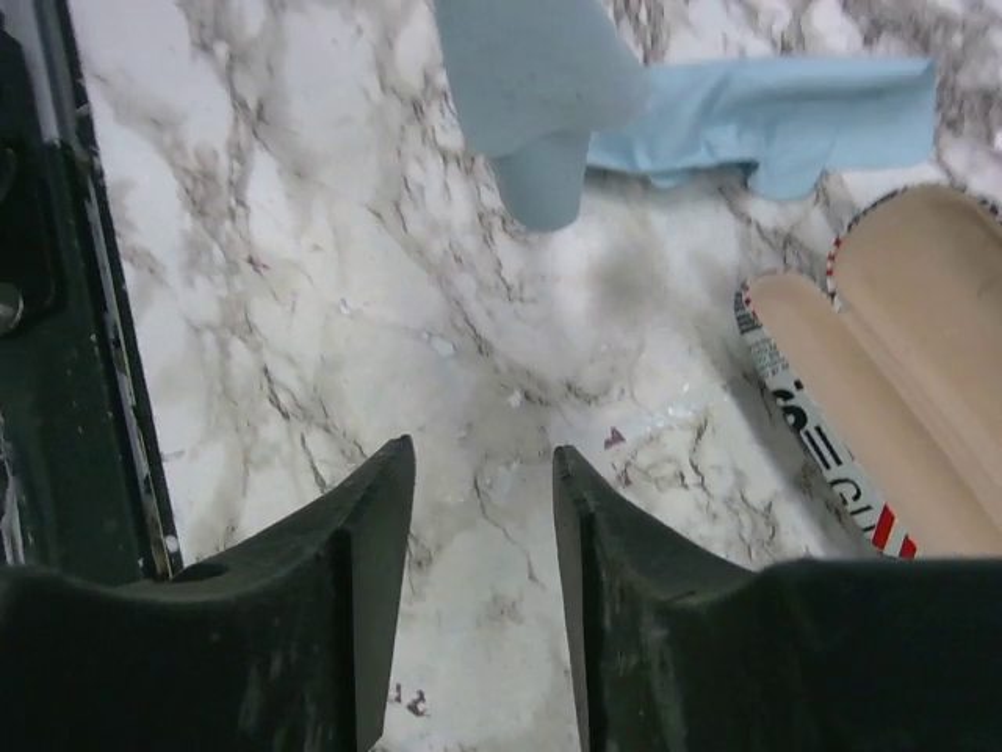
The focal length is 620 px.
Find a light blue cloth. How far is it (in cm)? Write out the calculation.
Pixel: (780, 118)
Opposite edges: (761, 58), (761, 195)
Span in pixels = 195 - 58 = 137 px
Actual span: about 5.4 cm
Distance = focal length * actual span / span in pixels = 620 * 5.4 / 137 = 24.4 cm
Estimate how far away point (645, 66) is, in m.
0.28
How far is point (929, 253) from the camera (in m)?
0.22
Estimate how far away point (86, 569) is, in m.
0.30
